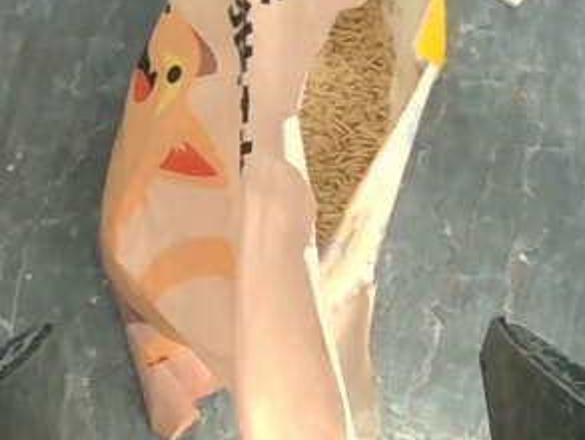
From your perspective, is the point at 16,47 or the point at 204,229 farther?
the point at 16,47

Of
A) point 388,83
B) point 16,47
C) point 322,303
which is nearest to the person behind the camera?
point 322,303

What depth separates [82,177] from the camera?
43.3cm

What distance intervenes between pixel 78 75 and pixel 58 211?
74 mm

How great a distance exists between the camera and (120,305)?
0.408 m

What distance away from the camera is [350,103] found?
0.902 feet

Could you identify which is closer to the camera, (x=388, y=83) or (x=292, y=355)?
(x=292, y=355)

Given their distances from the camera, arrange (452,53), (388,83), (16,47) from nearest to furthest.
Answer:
(388,83) → (16,47) → (452,53)

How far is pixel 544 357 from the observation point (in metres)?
0.125

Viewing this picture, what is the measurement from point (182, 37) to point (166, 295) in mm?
94

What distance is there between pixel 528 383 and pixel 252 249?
0.423 feet

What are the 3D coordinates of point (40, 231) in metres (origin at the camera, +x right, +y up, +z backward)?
(-0.124, -0.006, -0.422)

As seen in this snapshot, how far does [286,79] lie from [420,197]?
0.244m

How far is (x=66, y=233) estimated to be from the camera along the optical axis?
1.393 ft

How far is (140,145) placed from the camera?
325mm

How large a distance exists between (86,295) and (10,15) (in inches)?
6.00

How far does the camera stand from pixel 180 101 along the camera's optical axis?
302mm

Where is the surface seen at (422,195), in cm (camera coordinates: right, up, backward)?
(7.0, 1.3, -47.1)

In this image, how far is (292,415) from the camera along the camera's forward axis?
0.802 ft

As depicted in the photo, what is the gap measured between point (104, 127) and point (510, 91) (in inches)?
9.09

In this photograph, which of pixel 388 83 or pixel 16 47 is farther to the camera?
pixel 16 47

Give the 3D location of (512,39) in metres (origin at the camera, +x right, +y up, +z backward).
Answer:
(0.129, 0.106, -0.510)

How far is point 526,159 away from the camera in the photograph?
1.613ft
